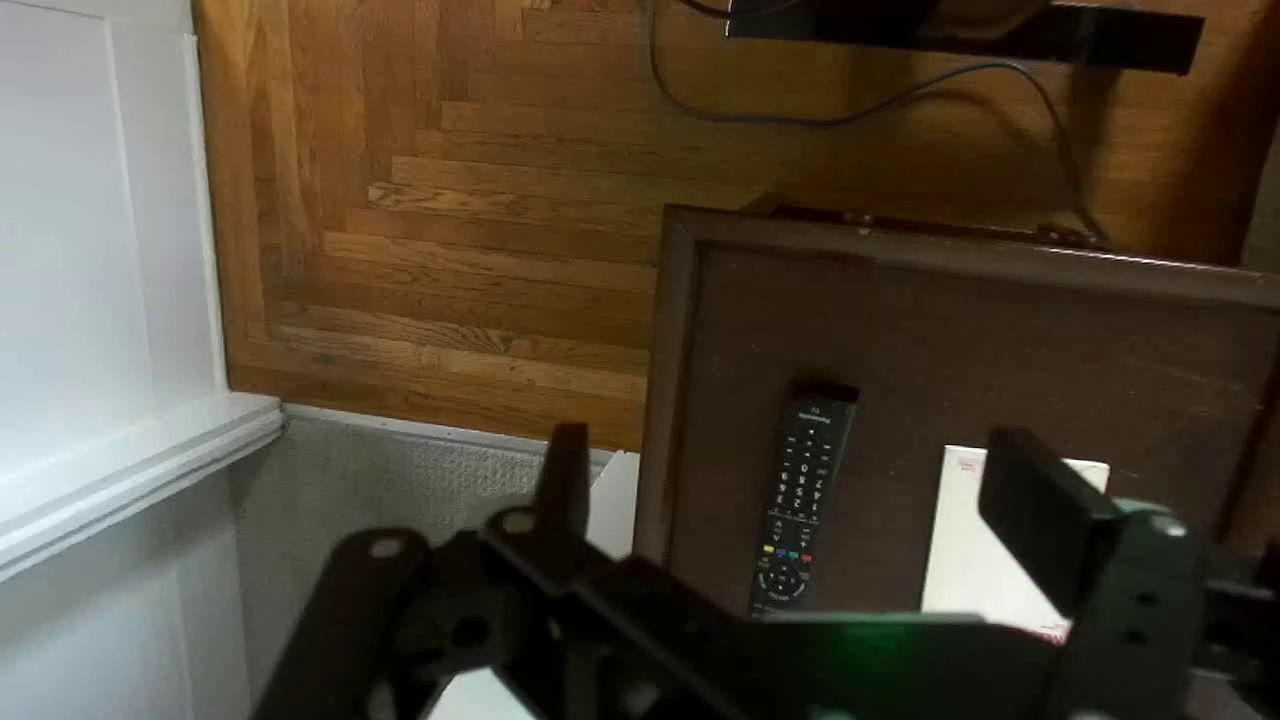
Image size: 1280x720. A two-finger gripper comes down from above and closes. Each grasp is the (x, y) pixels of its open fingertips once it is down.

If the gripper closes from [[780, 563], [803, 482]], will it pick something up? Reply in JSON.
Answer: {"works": false, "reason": "too_narrow"}

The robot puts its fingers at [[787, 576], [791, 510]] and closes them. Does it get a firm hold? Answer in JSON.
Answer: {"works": false, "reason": "too_narrow"}

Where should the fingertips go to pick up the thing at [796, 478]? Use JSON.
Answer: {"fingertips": [[757, 484], [839, 504]]}

